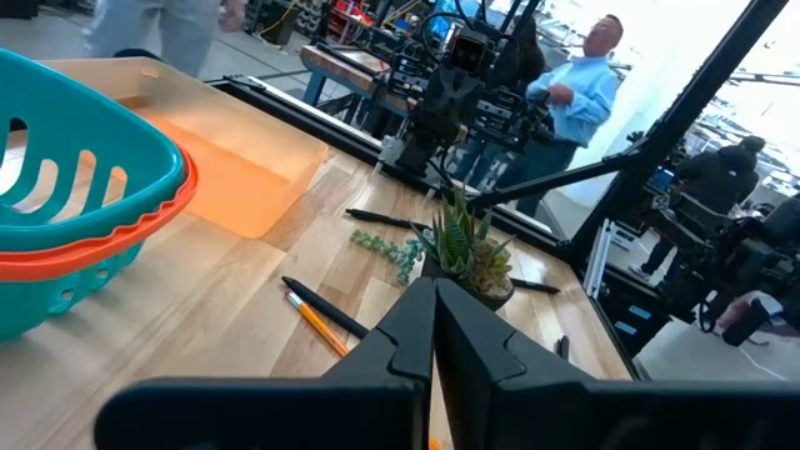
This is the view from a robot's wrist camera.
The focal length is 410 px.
Robot self-check: advance 12 cm in gripper direction; still short of the teal basket at (76,120)? (yes/no)
Answer:
Yes.
What is the current distance between the fingertips and the pencil at (309,314)? Tell me briefly.
Answer:
The gap is 26.5 cm.
What left/right and up/down correction puts the teal basket at (76,120) dead ahead of the jaws? Tell me briefly.
Answer:
25.4 cm left and 2.9 cm up should do it.
